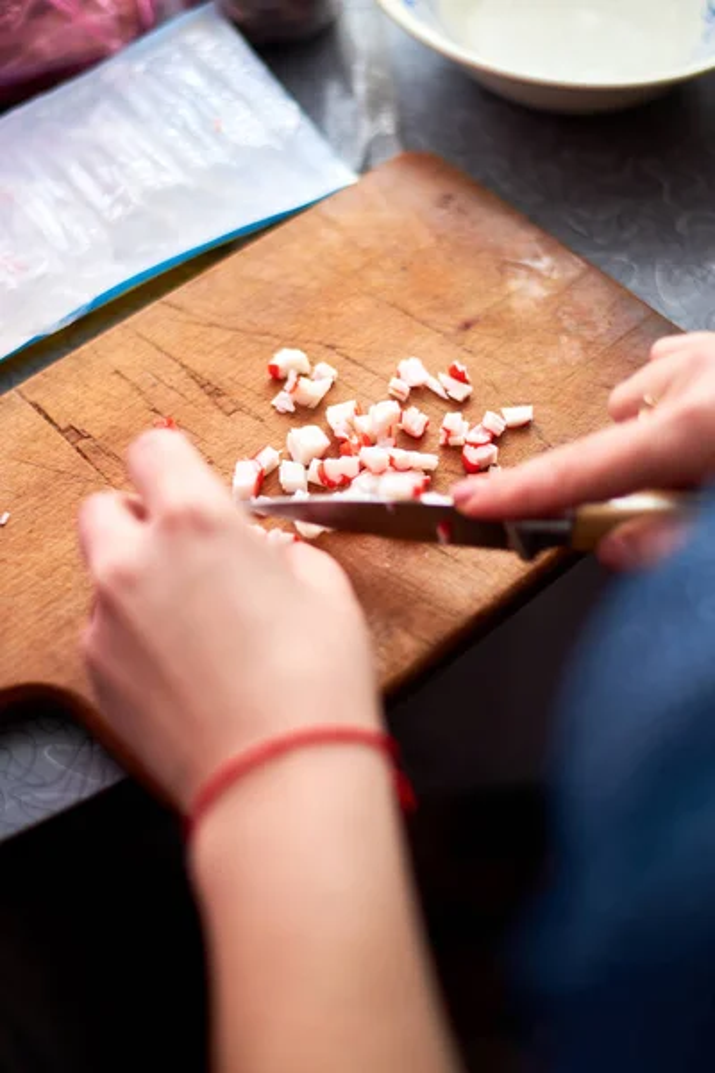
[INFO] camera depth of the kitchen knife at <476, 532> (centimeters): 66
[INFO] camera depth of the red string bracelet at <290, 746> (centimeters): 54
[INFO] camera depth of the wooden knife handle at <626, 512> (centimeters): 62
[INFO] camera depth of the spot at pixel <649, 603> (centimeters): 63
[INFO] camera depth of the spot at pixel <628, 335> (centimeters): 79
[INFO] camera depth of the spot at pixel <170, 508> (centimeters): 59
